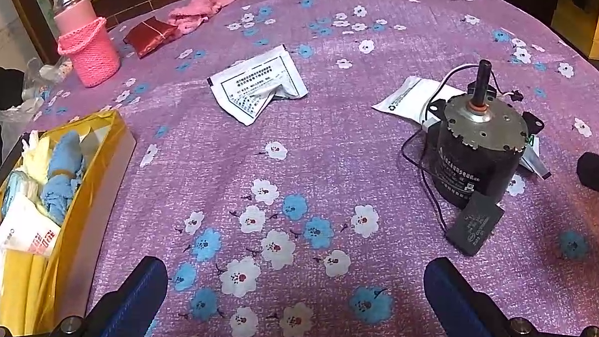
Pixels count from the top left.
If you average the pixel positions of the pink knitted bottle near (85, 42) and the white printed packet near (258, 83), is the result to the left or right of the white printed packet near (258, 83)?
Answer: Left
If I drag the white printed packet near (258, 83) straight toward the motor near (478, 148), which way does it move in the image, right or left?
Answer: Right
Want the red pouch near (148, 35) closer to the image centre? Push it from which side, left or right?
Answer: Left
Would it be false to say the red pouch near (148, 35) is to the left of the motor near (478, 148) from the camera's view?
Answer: No
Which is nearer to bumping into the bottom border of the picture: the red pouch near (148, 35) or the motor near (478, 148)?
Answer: The motor
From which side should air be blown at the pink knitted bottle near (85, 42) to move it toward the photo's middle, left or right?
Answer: Left
